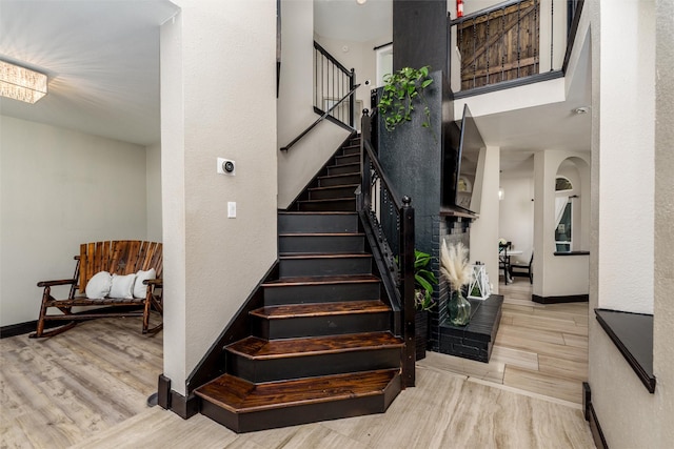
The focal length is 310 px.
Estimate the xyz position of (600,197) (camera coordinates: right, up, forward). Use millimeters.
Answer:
(1340, 139, 1582)

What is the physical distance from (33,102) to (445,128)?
3.56 m

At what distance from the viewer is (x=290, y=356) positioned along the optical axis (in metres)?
2.02

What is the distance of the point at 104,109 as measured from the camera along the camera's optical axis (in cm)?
329

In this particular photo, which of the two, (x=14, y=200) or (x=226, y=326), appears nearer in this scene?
(x=226, y=326)

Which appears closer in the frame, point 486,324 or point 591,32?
point 591,32

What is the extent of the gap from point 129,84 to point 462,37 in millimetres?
4686

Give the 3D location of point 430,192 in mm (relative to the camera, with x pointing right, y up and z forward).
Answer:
(910, 309, 3043)

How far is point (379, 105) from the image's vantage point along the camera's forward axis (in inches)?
132

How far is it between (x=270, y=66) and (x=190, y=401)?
8.05 ft

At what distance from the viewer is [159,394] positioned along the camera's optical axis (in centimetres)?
204

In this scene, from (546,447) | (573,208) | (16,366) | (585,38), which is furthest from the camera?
(573,208)

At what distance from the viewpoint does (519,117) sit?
3.50 metres

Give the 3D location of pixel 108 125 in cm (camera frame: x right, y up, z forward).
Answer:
(-276, 120, 377)

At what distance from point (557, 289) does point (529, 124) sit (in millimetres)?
2779

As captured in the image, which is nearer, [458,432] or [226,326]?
[458,432]

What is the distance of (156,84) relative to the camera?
277 centimetres

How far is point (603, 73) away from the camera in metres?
1.57

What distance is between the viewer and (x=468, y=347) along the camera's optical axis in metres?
2.78

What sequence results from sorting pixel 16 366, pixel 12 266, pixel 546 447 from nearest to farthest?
1. pixel 546 447
2. pixel 16 366
3. pixel 12 266

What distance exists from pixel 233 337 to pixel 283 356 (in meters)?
0.45

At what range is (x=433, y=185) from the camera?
3.03 metres

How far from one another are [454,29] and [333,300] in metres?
3.66
